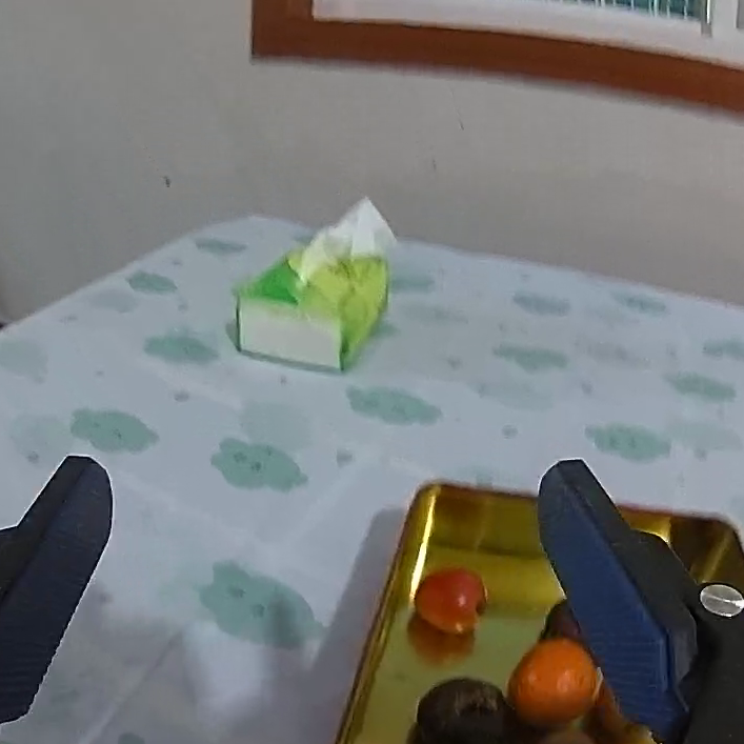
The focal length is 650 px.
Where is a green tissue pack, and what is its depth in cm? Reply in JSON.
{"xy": [316, 305], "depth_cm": 50.1}
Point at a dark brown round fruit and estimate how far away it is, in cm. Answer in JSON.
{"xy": [462, 719], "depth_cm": 20.6}
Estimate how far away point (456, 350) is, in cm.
54.9
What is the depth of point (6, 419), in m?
0.419
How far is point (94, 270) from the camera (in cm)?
135.8
